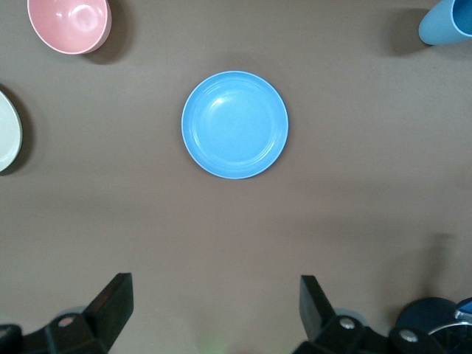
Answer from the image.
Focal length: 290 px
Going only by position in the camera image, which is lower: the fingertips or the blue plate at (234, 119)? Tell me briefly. The fingertips are lower in the camera image.
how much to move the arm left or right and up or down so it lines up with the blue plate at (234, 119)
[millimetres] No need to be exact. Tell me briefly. That's 9 mm right and 126 mm up.
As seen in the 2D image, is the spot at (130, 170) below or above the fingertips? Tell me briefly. In the 2D image, the spot at (130, 170) is above the fingertips.
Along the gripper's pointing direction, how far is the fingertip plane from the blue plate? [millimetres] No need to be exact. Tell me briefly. 399 mm from the fingertips.
